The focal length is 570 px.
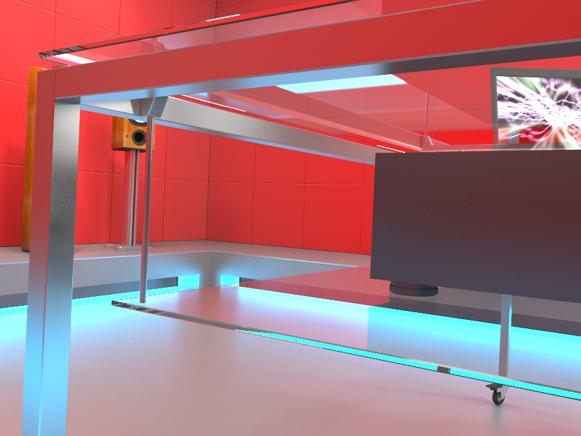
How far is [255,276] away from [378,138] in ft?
9.24

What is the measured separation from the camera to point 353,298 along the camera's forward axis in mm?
600

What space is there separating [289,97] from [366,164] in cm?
355

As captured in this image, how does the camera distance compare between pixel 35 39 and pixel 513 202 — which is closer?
pixel 513 202

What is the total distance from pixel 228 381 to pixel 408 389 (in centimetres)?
58

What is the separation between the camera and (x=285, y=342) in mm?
2421

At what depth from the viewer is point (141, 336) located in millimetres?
2415

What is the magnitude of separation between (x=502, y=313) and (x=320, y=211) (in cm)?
377

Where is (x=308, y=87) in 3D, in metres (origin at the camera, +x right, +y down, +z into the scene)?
(0.02, -0.12, 0.53)

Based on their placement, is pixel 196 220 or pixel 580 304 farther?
pixel 196 220

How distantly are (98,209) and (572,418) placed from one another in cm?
330

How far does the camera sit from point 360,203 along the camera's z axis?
4112 mm

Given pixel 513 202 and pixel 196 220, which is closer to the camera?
pixel 513 202

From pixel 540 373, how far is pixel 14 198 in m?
3.70

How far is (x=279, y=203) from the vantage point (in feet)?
14.8

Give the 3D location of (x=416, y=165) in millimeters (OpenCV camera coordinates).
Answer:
(135, -57, 611)

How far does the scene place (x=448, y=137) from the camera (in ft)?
2.75

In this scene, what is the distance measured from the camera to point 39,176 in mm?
466

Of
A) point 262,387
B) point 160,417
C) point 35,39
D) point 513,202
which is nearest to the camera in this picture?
point 513,202

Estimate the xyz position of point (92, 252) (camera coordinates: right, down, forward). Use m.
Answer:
(-1.16, 0.20, 3.39)

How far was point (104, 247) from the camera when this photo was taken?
147 inches

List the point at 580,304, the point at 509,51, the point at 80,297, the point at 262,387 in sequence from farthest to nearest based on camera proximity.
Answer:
1. the point at 80,297
2. the point at 262,387
3. the point at 580,304
4. the point at 509,51

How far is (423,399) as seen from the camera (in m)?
1.75
